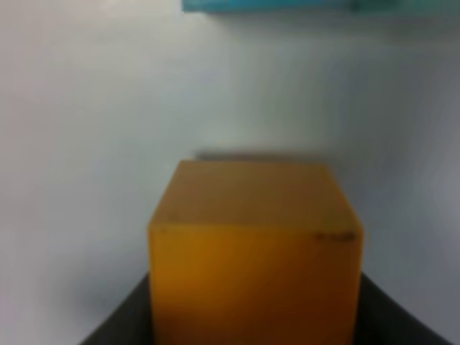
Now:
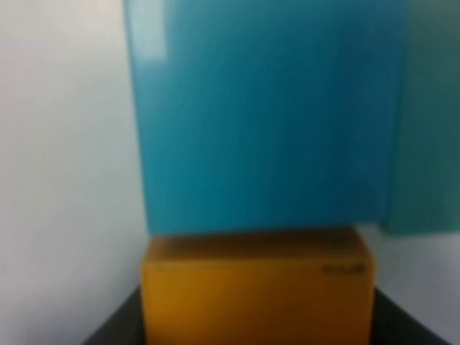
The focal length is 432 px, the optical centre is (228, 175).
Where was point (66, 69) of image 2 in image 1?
out of view
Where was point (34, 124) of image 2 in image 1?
out of view
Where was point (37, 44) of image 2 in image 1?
out of view
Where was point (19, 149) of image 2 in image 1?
out of view
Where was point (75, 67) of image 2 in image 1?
out of view
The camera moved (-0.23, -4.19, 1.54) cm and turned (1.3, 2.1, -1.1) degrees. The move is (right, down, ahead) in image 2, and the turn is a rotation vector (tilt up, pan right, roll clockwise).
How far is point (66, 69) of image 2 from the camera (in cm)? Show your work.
Same point in image 1: out of view, so can't triangulate
Depth by eye ≈ 9.7 cm
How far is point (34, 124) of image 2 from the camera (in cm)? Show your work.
Same point in image 1: out of view, so can't triangulate
Depth by eye ≈ 10.0 cm
